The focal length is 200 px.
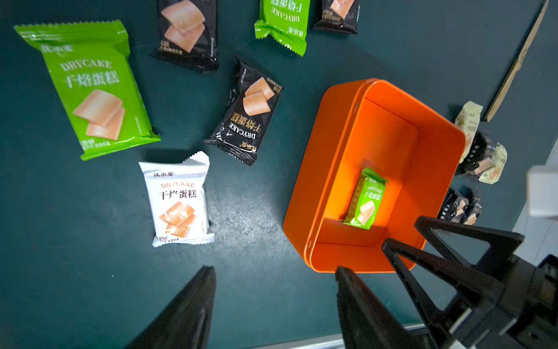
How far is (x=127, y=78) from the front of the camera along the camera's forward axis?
142 millimetres

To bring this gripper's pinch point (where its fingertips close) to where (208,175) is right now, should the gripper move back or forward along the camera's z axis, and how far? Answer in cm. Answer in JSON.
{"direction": "forward", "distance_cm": 9.5}

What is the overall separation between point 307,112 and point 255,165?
7.8cm

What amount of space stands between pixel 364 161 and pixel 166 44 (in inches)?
9.41

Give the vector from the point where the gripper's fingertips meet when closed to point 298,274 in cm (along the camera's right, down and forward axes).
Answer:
(2.9, 8.1, 17.0)

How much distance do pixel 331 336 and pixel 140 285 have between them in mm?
304

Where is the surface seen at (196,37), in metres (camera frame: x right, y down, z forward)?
(-0.061, -0.094, 0.147)

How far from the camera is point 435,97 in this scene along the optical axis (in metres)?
0.282

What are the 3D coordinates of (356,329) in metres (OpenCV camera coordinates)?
(0.032, 0.059, 0.078)

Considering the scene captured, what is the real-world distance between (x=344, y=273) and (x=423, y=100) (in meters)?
0.290

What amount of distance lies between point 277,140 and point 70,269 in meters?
0.212

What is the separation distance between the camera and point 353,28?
0.644ft

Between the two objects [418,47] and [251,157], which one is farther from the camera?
[418,47]

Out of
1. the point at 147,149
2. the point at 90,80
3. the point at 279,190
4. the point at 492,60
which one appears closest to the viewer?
the point at 90,80

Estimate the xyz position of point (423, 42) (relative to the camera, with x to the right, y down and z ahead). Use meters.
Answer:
(0.188, -0.155, 0.251)

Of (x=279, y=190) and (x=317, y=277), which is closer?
(x=279, y=190)

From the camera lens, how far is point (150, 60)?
0.153 metres

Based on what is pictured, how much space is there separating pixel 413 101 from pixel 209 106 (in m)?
0.198

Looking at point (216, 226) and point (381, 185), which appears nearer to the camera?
point (216, 226)

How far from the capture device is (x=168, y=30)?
13.9cm

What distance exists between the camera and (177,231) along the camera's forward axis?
174mm

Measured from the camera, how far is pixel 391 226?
0.301m

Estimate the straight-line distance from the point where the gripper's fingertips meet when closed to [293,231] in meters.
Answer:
0.118

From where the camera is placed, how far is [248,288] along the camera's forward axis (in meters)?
0.240

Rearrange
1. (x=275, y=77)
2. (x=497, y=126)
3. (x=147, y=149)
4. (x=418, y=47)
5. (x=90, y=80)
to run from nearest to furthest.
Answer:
(x=90, y=80), (x=147, y=149), (x=275, y=77), (x=418, y=47), (x=497, y=126)

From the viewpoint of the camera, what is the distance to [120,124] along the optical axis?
145mm

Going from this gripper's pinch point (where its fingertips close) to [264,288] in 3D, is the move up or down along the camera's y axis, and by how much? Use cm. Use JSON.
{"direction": "down", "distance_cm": 9.0}
